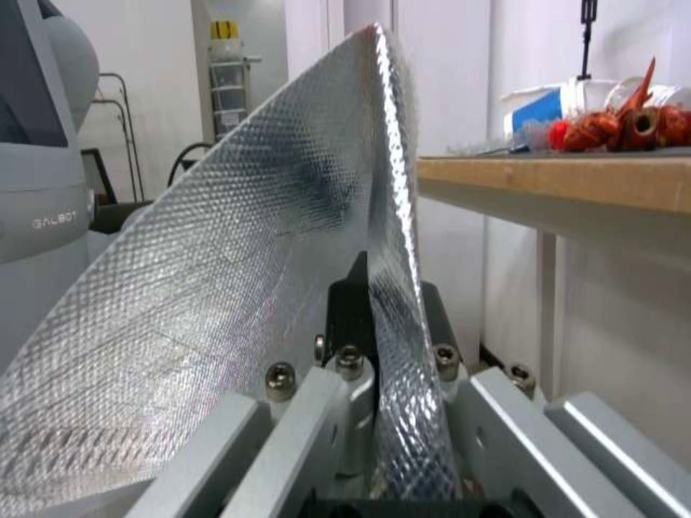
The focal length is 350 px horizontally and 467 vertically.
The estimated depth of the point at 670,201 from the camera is 18 cm.
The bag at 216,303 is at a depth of 16 cm.
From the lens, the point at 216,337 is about 16 cm away.
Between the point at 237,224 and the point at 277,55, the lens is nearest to the point at 237,224.
